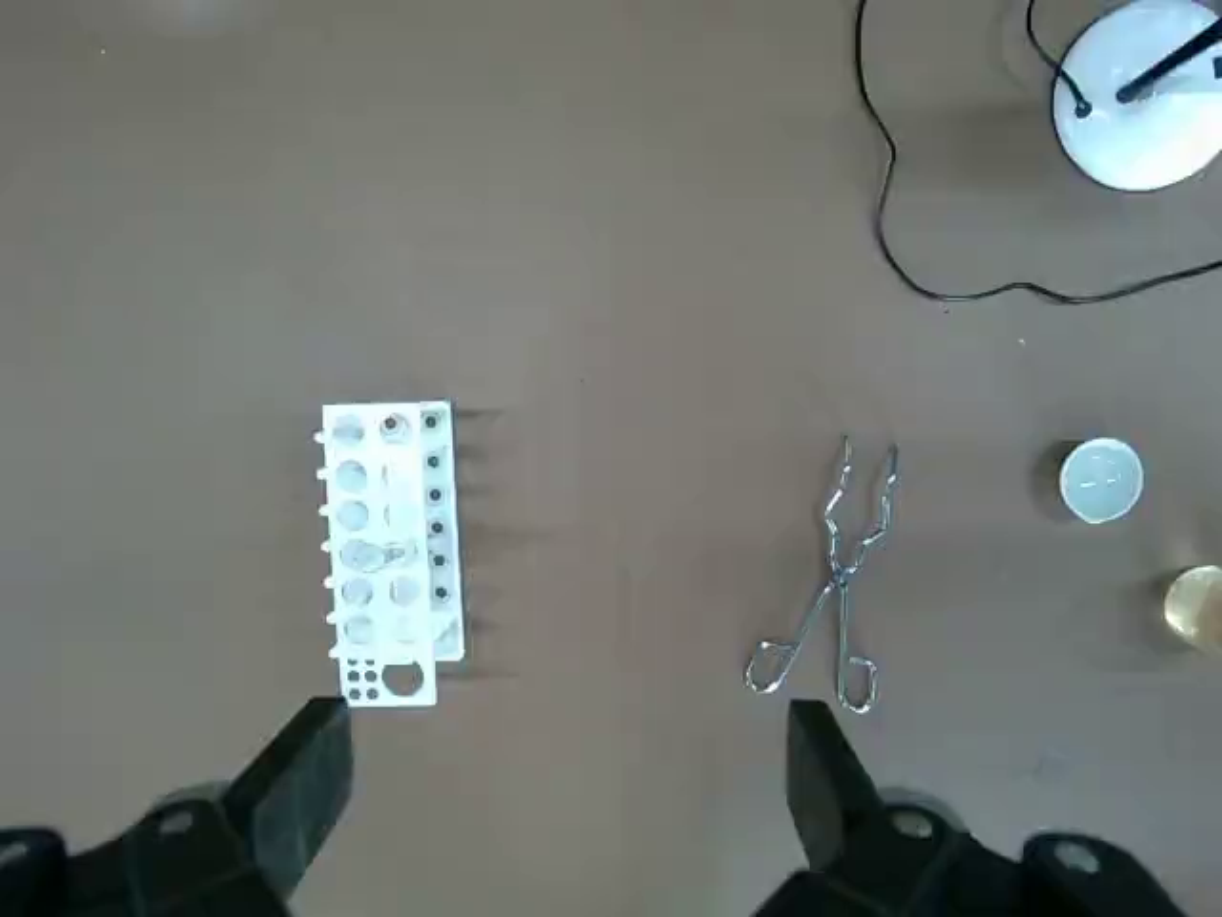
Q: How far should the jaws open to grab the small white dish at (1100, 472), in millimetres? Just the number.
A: 66
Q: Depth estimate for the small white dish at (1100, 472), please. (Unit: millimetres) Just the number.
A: 588
